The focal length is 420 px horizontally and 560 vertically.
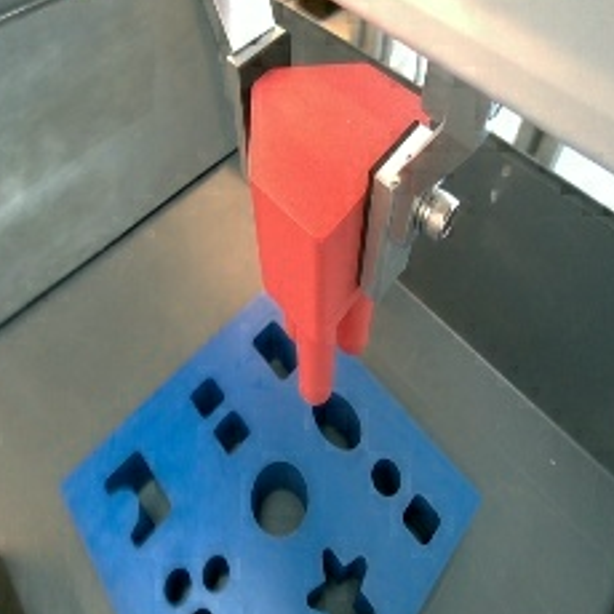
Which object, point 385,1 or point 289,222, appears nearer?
point 385,1

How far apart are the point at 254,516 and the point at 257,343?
0.371 ft

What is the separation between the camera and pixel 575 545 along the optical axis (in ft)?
1.129

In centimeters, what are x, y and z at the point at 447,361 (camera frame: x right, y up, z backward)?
(14.0, -4.1, -42.1)

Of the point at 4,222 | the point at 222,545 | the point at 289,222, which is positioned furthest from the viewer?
the point at 4,222

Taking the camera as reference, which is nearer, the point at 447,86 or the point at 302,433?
the point at 447,86

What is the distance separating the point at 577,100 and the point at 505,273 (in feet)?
1.108

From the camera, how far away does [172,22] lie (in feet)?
1.673

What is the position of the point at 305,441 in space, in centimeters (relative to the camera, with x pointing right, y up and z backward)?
(-0.1, -7.9, -32.7)

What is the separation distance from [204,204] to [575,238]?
0.393 metres

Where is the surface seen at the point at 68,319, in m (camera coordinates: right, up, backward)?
(-0.255, -0.010, -0.435)

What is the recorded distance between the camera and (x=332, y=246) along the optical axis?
4.33 inches

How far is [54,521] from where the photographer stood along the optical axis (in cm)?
34.1

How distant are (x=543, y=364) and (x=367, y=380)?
0.543 feet

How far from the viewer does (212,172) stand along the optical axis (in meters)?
0.548

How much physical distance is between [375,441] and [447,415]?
10.3 centimetres

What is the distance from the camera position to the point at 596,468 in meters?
0.375

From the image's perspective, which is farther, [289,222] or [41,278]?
[41,278]

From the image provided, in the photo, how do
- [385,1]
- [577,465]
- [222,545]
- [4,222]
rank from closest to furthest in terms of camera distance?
[385,1] < [222,545] < [577,465] < [4,222]

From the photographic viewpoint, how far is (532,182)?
1.057 feet

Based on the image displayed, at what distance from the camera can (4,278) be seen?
1.393 feet

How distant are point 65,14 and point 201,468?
392 mm

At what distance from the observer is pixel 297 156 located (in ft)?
0.382
